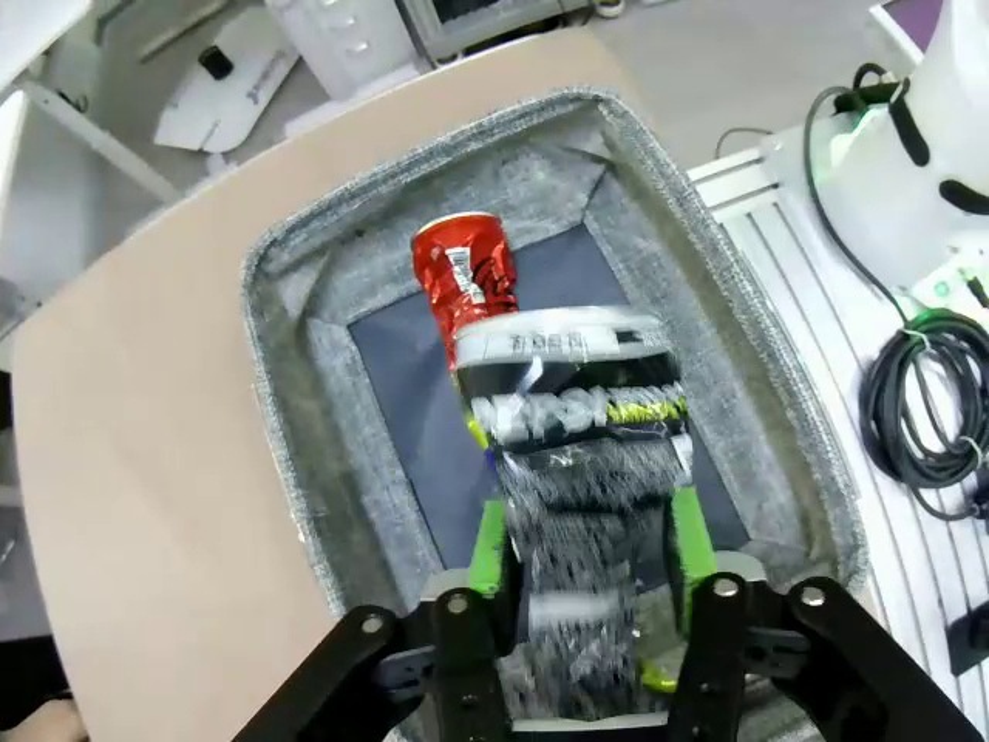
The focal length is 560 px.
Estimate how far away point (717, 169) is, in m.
0.479
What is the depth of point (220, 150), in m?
1.486
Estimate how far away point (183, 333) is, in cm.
36.9
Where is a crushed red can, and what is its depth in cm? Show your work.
Location: (461, 255)
Opposite edges: (429, 300), (513, 269)
Span in pixels = √((513 − 429)² + (300 − 269)²) = 90 px
Actual span ≈ 4.7 cm
Depth = focal length × actual span / span in pixels = 560 × 4.7 / 90 = 29.2 cm
